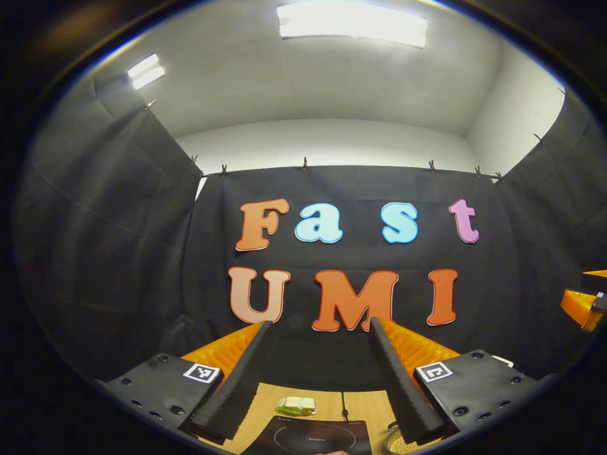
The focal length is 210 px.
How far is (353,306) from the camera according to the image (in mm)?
725

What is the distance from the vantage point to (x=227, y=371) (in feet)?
0.23

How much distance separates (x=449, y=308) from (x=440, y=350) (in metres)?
0.83

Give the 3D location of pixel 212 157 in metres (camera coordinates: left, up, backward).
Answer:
(1.002, 0.863, -1.935)

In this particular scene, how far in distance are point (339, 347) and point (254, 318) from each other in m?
0.39

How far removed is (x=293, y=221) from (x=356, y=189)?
343 millimetres

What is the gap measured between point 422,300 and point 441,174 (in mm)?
762

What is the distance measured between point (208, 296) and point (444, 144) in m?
2.67

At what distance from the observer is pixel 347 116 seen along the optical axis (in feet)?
6.55

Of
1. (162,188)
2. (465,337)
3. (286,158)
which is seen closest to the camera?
(465,337)

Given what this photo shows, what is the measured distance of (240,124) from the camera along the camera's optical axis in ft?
6.99

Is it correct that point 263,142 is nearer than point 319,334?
No

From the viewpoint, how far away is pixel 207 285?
2.786ft

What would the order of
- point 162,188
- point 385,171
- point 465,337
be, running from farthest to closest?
point 385,171 → point 162,188 → point 465,337

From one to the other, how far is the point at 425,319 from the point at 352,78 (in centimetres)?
233.8

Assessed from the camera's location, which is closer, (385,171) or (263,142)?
(385,171)

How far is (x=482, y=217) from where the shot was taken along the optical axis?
0.74m

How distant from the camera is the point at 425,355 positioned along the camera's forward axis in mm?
72

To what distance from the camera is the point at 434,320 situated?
2.022 feet

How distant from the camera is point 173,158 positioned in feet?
2.69

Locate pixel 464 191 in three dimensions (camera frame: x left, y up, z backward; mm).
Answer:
(-862, 225, -821)

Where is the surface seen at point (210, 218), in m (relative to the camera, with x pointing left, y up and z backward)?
(0.478, 0.050, -0.964)
